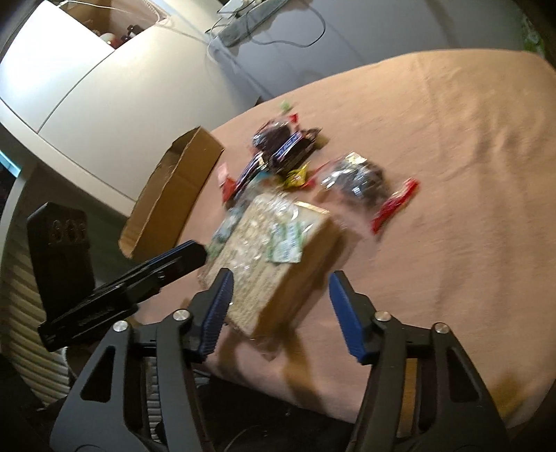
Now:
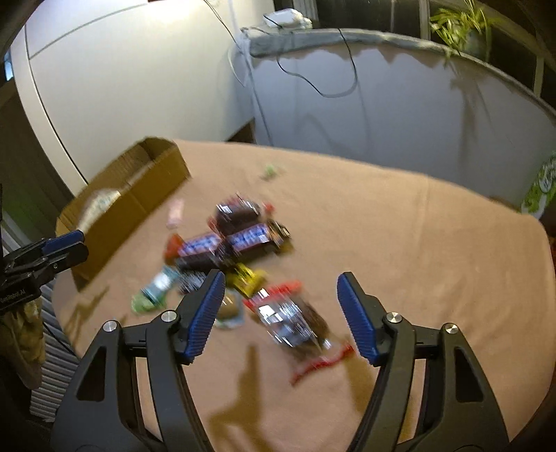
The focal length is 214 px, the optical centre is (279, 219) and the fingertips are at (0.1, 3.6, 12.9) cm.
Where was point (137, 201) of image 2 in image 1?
[185, 181]
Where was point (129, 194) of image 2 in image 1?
[174, 176]
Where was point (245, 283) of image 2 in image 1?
[297, 178]
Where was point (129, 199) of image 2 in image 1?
[177, 181]
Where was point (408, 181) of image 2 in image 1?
[399, 60]
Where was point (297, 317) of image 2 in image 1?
[357, 170]
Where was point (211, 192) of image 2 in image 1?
[246, 145]
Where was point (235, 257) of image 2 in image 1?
[281, 164]
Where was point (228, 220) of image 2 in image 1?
[266, 143]
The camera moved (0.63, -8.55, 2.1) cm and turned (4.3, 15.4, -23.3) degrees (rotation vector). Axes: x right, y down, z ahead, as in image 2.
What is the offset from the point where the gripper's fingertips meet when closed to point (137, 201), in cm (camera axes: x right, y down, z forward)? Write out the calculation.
Match in image 1: (185, 181)
Lens distortion: too large to triangulate
Estimated depth: about 25.8 cm
Right of the camera: about -20.4 cm
Down from the camera: about -2.5 cm
Offset = (right, down, depth) - fingertips = (-20.4, -2.5, 25.8) - (0.1, 3.6, 12.9) = (-20.5, -6.1, 12.9) cm
Is that point where the fingertips would close? no
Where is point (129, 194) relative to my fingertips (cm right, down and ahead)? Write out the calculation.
Match in image 1: (174, 176)
Lens distortion: too large to triangulate
Estimated depth: about 24.1 cm
Right of the camera: about -20.7 cm
Down from the camera: about -3.4 cm
Offset = (right, down, depth) - fingertips = (-20.7, -3.4, 24.1) - (0.1, 3.6, 12.9) = (-20.8, -7.0, 11.2) cm
Is that point where the fingertips would close? no
